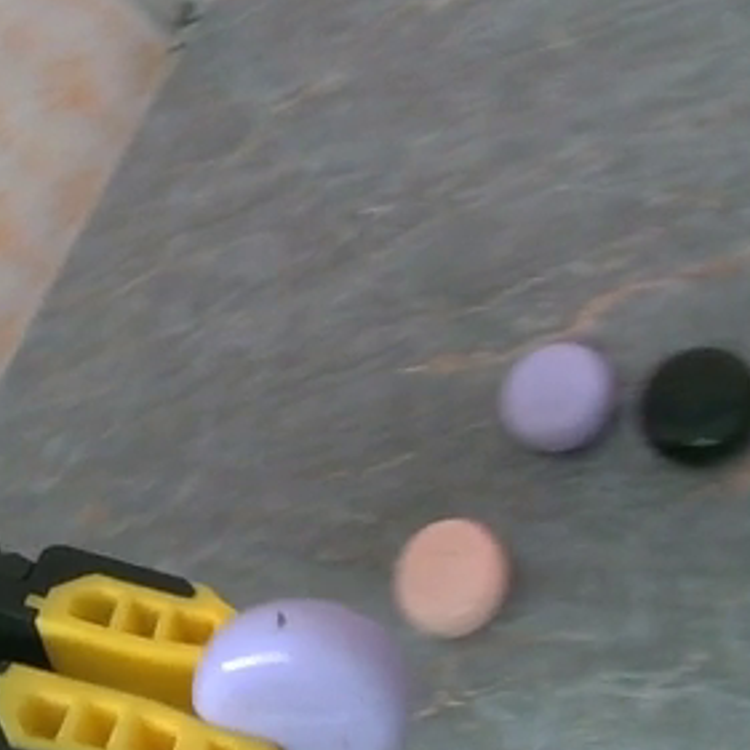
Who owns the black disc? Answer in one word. Unknown
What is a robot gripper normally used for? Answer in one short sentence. It is used to grasp, hold and move objects.
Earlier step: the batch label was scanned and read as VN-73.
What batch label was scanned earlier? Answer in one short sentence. The batch label scanned was VN-73.
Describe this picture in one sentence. A yellow and black gripper is at a rounded lavender object on a grey, veined surface, with smaller lavender, pink and black discs nearby.
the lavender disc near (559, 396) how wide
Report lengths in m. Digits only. 0.05
